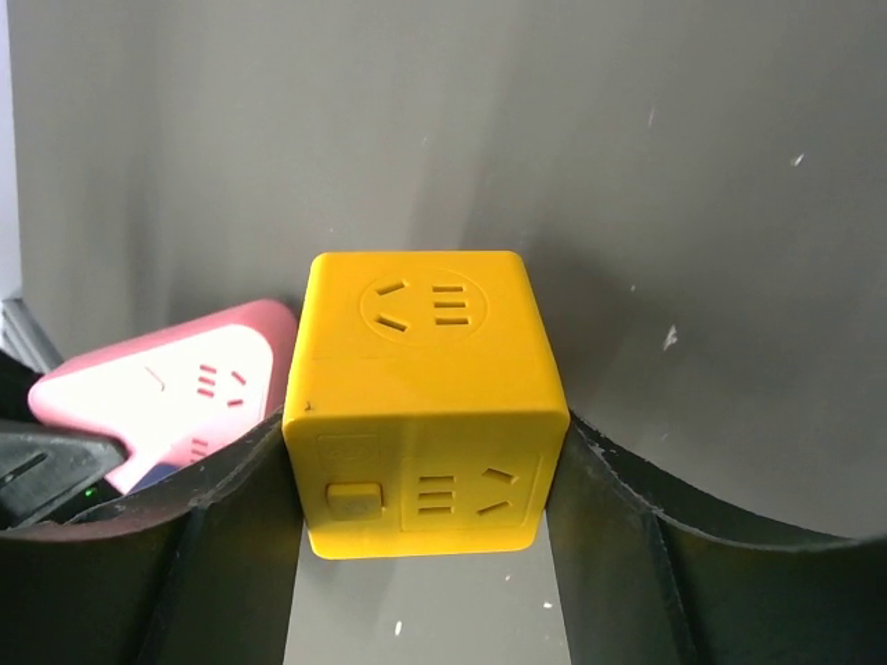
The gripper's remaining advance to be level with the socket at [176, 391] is 5.9 centimeters.
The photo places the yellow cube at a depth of 10.6 centimeters.
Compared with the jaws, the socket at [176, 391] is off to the left.
